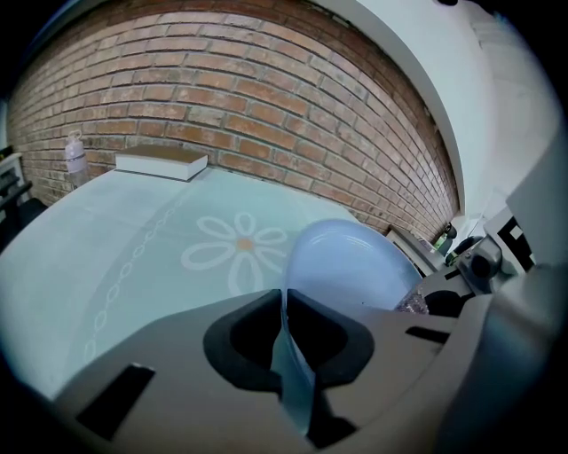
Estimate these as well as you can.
what is distance between the blue plate at pixel (350, 262) and the spot at pixel (255, 120)
Options: 79.7 cm | 142.8 cm | 44.4 cm | 256.1 cm
44.4 cm
Quick one: depth of the blue plate at pixel (350, 262)?
Options: 3.9 cm | 1.8 cm | 8.5 cm | 18.2 cm
18.2 cm
Tell me the distance from the viewpoint to the spot at pixel (201, 246).
Options: 14.6 cm | 24.7 cm
14.6 cm
For the spot at pixel (189, 277) and the spot at pixel (255, 120), whose distance to the camera is larger?
Options: the spot at pixel (255, 120) | the spot at pixel (189, 277)
the spot at pixel (255, 120)
The spot at pixel (181, 204) is less than 10 cm from camera, true?
Options: No | Yes
No
